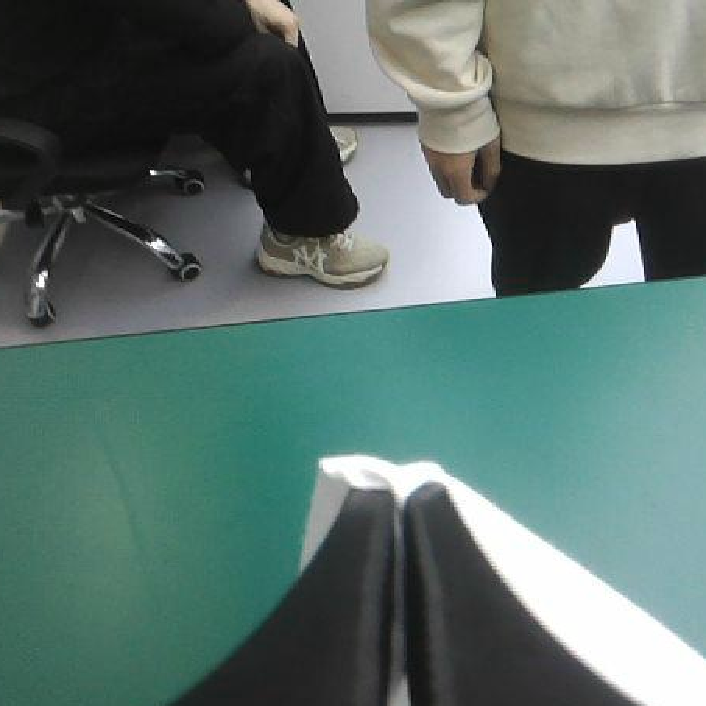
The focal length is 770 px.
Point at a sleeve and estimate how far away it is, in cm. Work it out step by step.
Location: (426, 39)
Edges: (391, 79), (492, 68)
Size in the image = √((492 − 391)² + (79 − 68)²) = 102 px
True size ≈ 9.6 cm
Distance from the camera = focal length × true size ÷ size in the image = 770 × 9.6 ÷ 102 = 72.5 cm
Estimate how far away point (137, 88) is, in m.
1.21
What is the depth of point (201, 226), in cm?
182.2
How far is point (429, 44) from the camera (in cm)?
69.0
